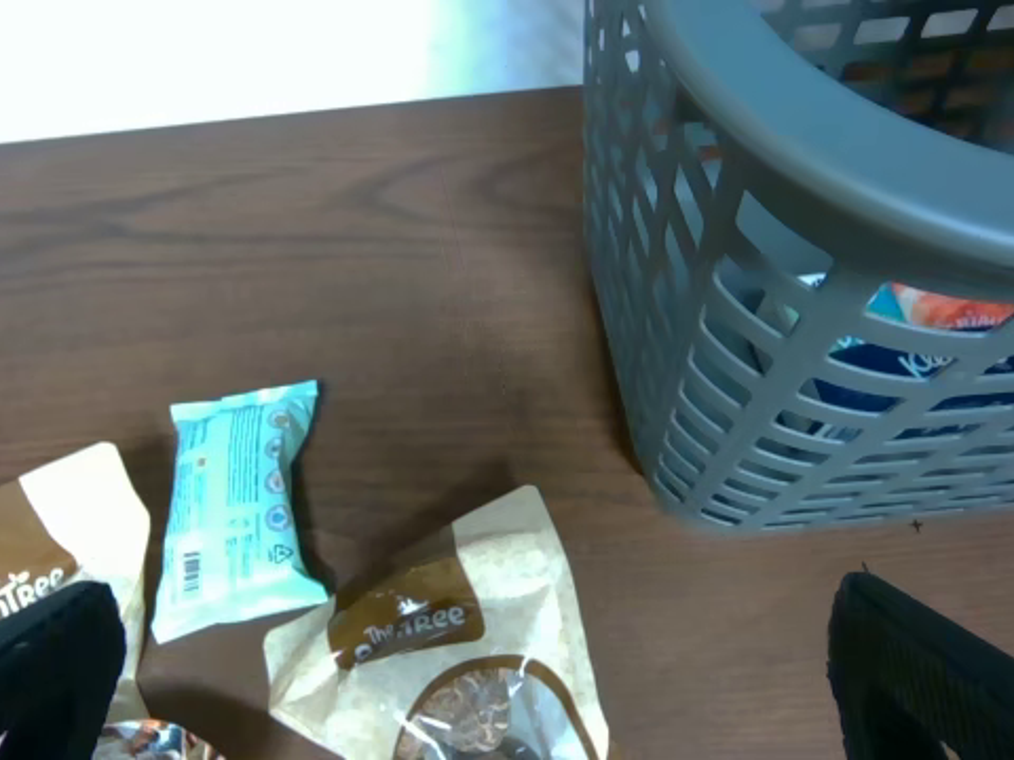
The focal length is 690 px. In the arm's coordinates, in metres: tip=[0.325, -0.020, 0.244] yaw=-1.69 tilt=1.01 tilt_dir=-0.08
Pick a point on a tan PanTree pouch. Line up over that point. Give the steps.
Tan PanTree pouch: at (432, 668)
Spot straight below the gripper: (467, 740)
Gap right in the image ≈ -0.015 m
Gap up in the image ≈ 0.027 m
Image right, in the arm's axes = (cos(yaw), sin(yaw)) = (cos(-1.69), sin(-1.69)) = (-0.119, -0.993)
Image up, in the arm's axes = (-sin(yaw), cos(yaw)) = (0.993, -0.119)
Move = gap right × image right + gap up × image up = -0.015 × (-0.119, -0.993) + 0.027 × (0.993, -0.119) = (0.029, 0.012) m
Target = tip + move = (0.325, -0.020) + (0.029, 0.012) = (0.354, -0.008) m
Distance to move = √(0.029² + 0.012²) = 0.031 m
Lined up before the move (within 0.02 m)? 0.031 ≥ 0.02, so no
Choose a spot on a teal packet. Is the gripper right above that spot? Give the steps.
Teal packet: at (235, 577)
Spot straight below the gripper: (467, 740)
Gap right in the image ≈ -0.111 m
Gap up in the image ≈ 0.069 m
Image right, in the arm's axes = (cos(yaw), sin(yaw)) = (cos(-1.69), sin(-1.69)) = (-0.119, -0.993)
Image up, in the arm's axes = (-sin(yaw), cos(yaw)) = (0.993, -0.119)
Move = gap right × image right + gap up × image up = -0.111 × (-0.119, -0.993) + 0.069 × (0.993, -0.119) = (0.082, 0.102) m
Target = tip + move = (0.325, -0.020) + (0.082, 0.102) = (0.407, 0.082) m
Distance to move = √(0.082² + 0.102²) = 0.131 m
Lined up (within 0.02 m)? 0.131 ≥ 0.02, so no
